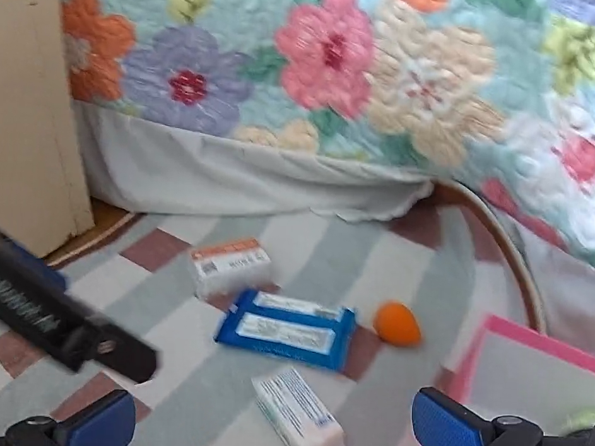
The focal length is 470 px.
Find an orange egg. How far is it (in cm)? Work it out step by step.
Pixel: (397, 327)
Opposite edges: (381, 306), (412, 346)
Span in pixels = sqrt((412 - 381)^2 + (346 - 306)^2) = 51 px
True span: about 5.1 cm
Depth = focal length * true span / span in pixels = 470 * 5.1 / 51 = 47.0 cm
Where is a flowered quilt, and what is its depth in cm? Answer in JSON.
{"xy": [537, 24], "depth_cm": 30.0}
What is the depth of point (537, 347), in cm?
33.4
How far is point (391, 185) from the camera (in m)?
0.527
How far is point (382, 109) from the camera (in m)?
0.442
